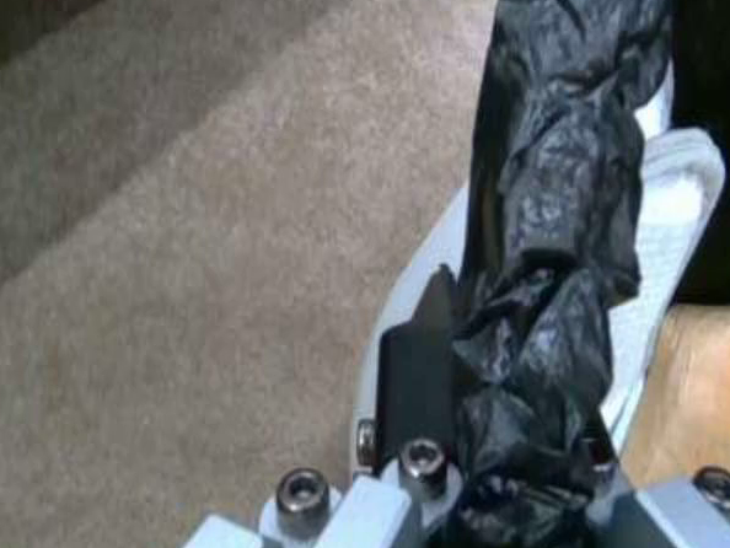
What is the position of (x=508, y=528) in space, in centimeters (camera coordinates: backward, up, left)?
(-8.2, -2.7, -2.0)

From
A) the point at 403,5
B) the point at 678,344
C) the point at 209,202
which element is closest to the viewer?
the point at 678,344

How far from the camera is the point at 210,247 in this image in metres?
0.460

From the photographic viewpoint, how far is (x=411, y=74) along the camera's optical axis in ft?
1.899

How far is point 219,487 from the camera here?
0.392 m

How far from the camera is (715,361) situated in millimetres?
193

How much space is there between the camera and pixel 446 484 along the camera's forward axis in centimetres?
9.3

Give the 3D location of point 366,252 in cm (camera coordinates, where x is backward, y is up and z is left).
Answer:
(-48.7, 1.2, -0.2)

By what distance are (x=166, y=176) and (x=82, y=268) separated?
0.082m

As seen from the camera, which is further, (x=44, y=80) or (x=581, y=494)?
(x=44, y=80)

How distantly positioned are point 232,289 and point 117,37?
0.203 metres

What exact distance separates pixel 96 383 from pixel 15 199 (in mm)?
125

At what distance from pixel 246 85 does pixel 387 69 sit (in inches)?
5.22

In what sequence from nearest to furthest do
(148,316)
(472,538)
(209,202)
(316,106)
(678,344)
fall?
(472,538) < (678,344) < (148,316) < (209,202) < (316,106)

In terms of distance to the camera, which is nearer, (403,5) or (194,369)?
(194,369)

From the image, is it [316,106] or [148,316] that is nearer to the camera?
[148,316]

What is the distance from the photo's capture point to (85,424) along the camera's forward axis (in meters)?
0.391

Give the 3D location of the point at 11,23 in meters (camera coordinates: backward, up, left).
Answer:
(-0.504, 0.149, 0.280)

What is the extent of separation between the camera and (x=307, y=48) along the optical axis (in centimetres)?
56.3

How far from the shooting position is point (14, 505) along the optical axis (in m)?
0.364

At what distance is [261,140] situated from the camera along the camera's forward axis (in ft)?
1.671

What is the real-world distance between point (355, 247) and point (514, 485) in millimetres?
404

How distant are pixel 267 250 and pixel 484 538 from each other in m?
0.399
